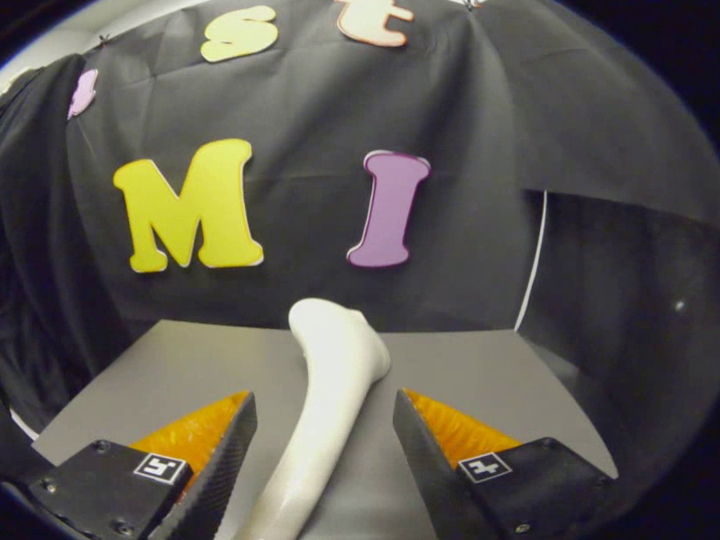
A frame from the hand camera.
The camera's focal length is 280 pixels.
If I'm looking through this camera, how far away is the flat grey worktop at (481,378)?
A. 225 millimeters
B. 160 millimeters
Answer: A.
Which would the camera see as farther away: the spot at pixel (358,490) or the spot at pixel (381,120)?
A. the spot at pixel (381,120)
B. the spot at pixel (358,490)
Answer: A.
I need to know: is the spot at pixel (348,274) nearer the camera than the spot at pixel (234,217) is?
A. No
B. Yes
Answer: A.
